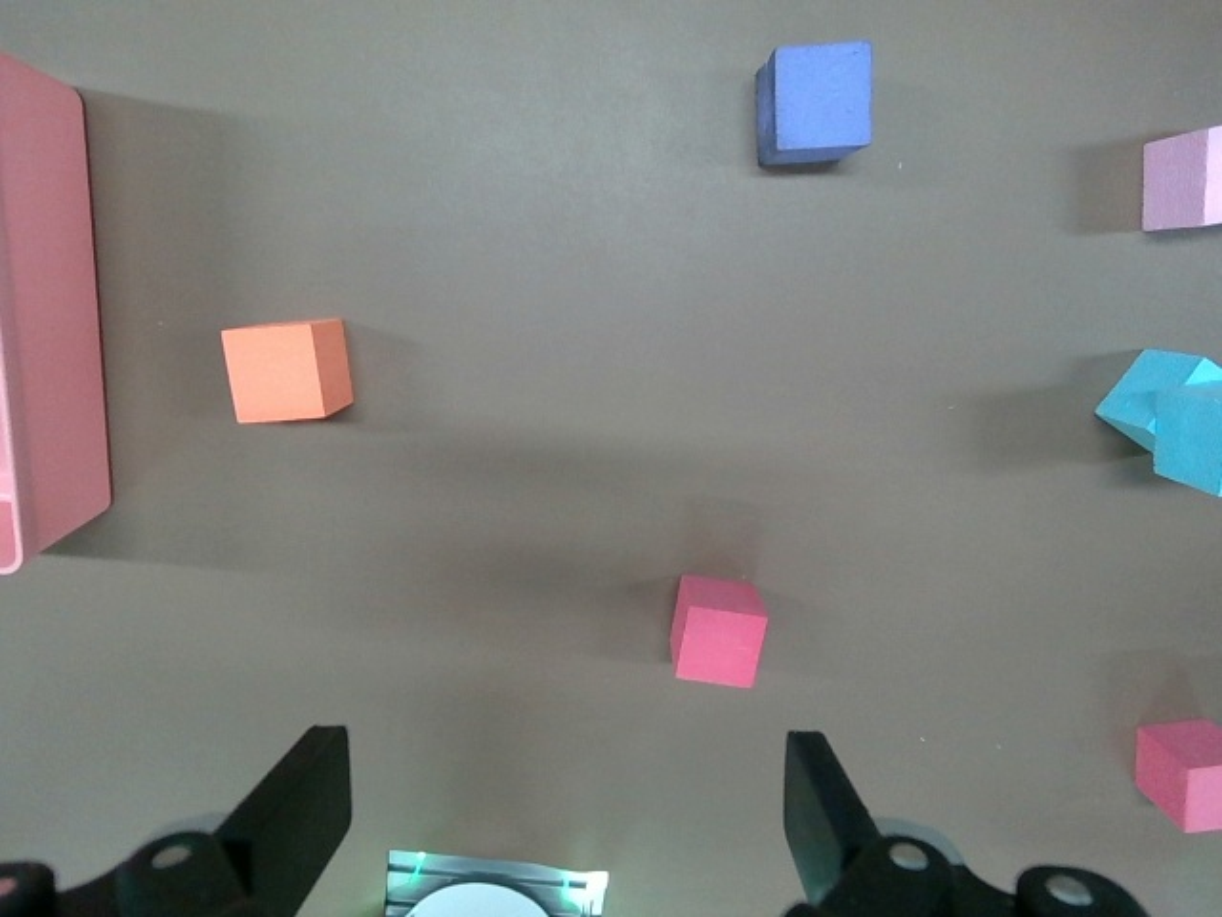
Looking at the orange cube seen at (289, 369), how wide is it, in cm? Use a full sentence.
To grasp the orange cube seen at (289, 369), the gripper must open about 8.3 centimetres.

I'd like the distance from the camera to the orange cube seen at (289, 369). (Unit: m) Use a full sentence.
From the viewpoint of this photo, the orange cube seen at (289, 369) is 0.481 metres away.

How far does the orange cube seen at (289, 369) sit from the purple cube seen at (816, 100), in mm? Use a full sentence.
Measured in 3D, the distance from the purple cube seen at (816, 100) to the orange cube seen at (289, 369) is 372 millimetres.

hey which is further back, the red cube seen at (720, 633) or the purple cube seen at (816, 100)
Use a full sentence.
As for the red cube seen at (720, 633) and the purple cube seen at (816, 100), the farther away is the red cube.

